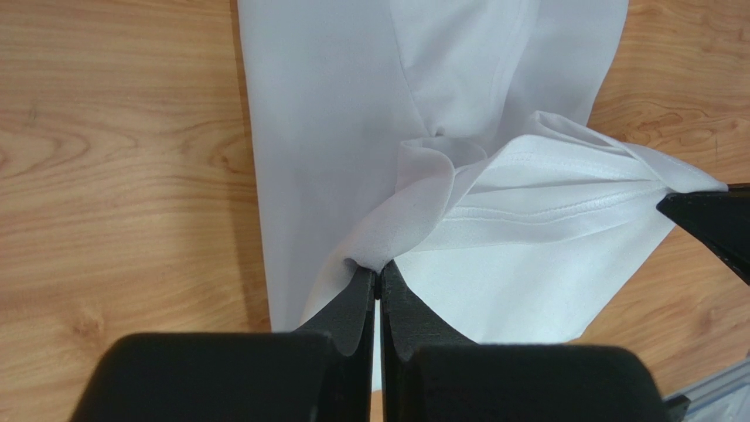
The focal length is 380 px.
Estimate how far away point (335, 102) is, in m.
0.20
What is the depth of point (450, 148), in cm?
21.5
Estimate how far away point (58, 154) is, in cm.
16.1
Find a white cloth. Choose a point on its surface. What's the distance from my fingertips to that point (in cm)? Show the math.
Where the fingertips would meet: at (378, 263), depth ≈ 14.9 cm
White cloth: at (529, 218), depth ≈ 20.8 cm
Forward = object depth - fingertip depth = 20.8 - 14.9 = 5.9 cm
Right of the fingertips ≈ 8.3 cm
Down from the fingertips ≈ -1.7 cm
Straight-line distance = sqrt(forward^2 + right^2 + down^2) = sqrt(5.9^2 + 8.3^2 + (-1.7)^2) = 10.3 cm
